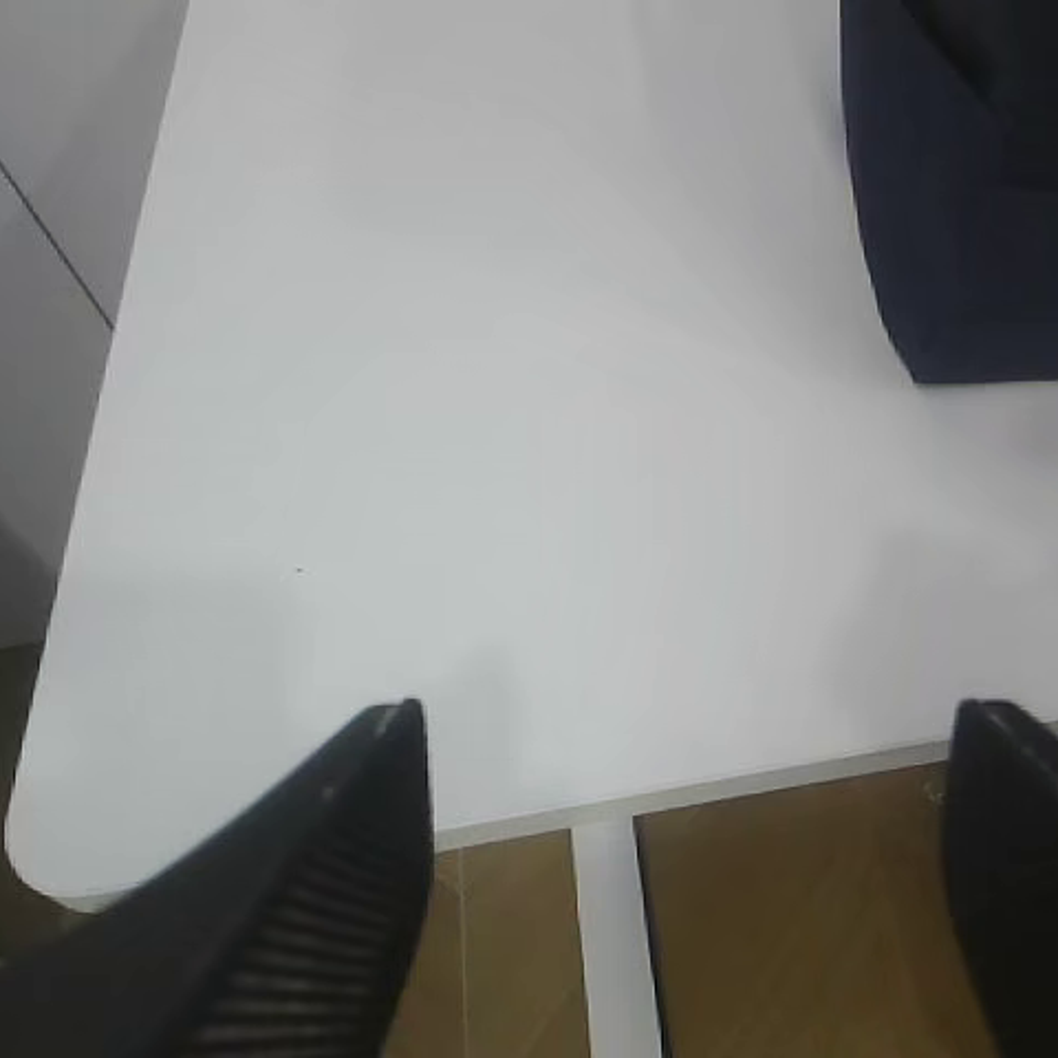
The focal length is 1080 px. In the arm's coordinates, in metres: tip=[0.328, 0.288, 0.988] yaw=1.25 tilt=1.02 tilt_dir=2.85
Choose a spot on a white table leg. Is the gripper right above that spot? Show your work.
White table leg: at (618, 951)
Spot straight below the gripper: below the picture
Offset right in the picture ≈ -0.031 m
Offset up in the picture ≈ 0.050 m
Picture right, in the arm's axes = (cos(yaw), sin(yaw)) = (cos(1.25), sin(1.25)) = (0.315, 0.949)
Picture up, in the arm's axes = (-sin(yaw), cos(yaw)) = (-0.949, 0.315)
Move = offset right * picture right + offset up * picture up = -0.031 * (0.315, 0.949) + 0.050 * (-0.949, 0.315) = (-0.057, -0.014) m
Target = tip + move = (0.328, 0.288) + (-0.057, -0.014) = (0.271, 0.274) m
Length of the move = sqrt((-0.057)^2 + (-0.014)^2) = 0.059 m
Lined up (within 0.02 m)? 0.059 >= 0.02, so no
